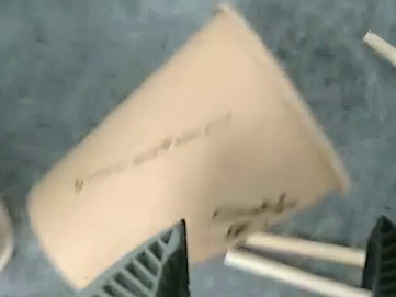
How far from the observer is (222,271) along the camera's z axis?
0.205 m

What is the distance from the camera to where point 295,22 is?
0.207 metres

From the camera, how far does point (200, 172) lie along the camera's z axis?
0.476 ft

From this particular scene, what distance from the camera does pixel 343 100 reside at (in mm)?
206

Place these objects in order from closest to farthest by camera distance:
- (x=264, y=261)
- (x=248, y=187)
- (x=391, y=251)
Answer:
(x=391, y=251) < (x=248, y=187) < (x=264, y=261)

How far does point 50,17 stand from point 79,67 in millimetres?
23

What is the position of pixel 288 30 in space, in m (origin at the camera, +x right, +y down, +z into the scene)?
(0.038, -0.049, 0.207)

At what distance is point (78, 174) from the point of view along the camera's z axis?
164 mm

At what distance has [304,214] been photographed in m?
0.205

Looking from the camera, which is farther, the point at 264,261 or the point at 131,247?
the point at 264,261

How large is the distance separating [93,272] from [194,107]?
2.32 inches

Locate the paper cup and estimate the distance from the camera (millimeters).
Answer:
(192,163), 145 millimeters

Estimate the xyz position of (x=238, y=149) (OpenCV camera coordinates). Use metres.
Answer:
(0.012, 0.000, 0.141)

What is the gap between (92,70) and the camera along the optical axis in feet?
0.685

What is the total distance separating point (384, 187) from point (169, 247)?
4.86 inches

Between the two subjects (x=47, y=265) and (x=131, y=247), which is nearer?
(x=131, y=247)

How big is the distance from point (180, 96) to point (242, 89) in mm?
20

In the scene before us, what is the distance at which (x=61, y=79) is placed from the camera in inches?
8.23
